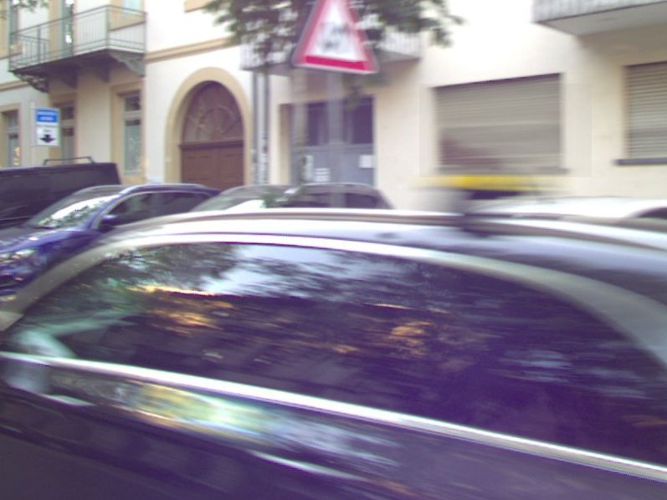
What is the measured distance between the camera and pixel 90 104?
19850 millimetres

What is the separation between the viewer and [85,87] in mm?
19962

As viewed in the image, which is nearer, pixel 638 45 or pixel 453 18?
pixel 453 18

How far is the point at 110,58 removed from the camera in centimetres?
1779

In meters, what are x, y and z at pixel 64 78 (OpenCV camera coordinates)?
(-6.58, -4.07, 20.14)

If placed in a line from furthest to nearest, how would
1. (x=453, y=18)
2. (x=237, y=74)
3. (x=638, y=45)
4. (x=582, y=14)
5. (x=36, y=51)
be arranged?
(x=36, y=51) > (x=237, y=74) > (x=638, y=45) > (x=582, y=14) > (x=453, y=18)

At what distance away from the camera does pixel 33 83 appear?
69.1 feet

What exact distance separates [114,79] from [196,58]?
302 centimetres

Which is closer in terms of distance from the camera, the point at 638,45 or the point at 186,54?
the point at 638,45

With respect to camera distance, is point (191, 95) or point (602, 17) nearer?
point (602, 17)

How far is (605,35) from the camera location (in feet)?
36.8

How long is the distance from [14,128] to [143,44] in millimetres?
6205

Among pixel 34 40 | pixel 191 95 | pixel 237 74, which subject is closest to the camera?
pixel 237 74

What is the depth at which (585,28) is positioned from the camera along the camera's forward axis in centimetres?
1084

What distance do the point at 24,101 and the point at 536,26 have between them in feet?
51.7

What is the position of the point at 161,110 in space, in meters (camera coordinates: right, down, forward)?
(-3.71, -2.94, 17.92)

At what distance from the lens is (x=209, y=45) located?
54.8 ft

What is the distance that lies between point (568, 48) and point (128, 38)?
10.9 meters

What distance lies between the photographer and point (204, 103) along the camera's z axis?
60.8 ft

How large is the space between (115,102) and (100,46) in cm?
141

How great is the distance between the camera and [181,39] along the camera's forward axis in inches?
688

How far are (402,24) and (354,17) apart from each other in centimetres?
195

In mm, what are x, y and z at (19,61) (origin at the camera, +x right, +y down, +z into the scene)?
(-8402, -4906, 22065)
